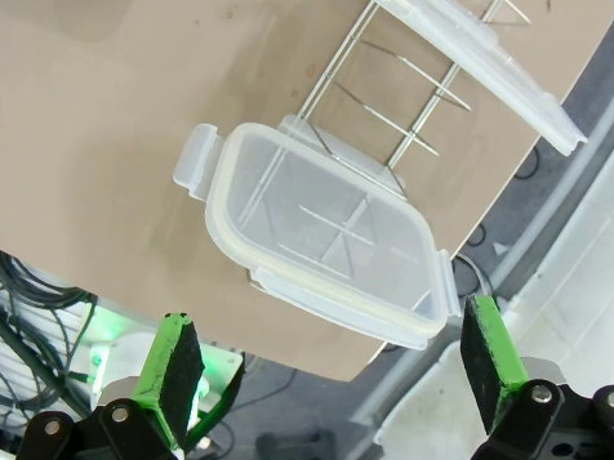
Locate a rack with one point. Write "absent" for anything that's not in the picture.
Answer:
<379, 102>
